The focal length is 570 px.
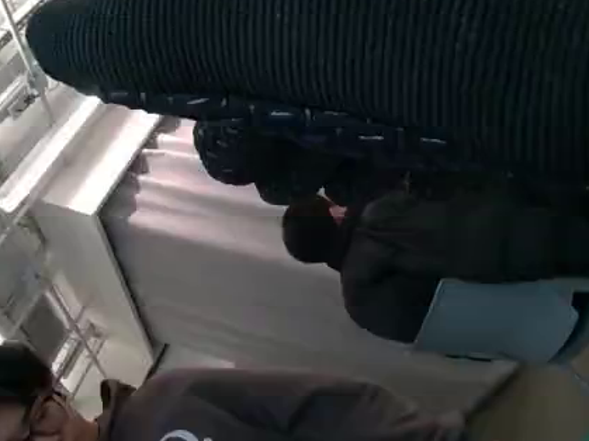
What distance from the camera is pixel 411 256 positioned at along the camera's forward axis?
1343 millimetres

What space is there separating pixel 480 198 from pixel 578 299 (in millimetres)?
378

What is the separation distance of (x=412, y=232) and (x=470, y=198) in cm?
15.1

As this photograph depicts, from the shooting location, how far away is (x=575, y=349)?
144.6cm

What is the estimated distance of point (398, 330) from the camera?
4.905 feet

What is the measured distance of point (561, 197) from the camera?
1.258m

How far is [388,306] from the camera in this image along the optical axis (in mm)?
1470

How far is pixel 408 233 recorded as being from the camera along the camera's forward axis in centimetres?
135.0

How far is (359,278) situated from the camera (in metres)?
1.498

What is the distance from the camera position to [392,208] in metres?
1.401

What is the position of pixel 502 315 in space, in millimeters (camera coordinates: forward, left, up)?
(1357, -502, -230)

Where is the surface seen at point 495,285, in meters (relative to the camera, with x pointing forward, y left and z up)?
(1.301, -0.463, -0.152)

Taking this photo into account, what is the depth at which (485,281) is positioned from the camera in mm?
1257

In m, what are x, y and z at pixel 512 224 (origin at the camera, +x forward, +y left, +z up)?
(1.222, -0.468, -0.009)
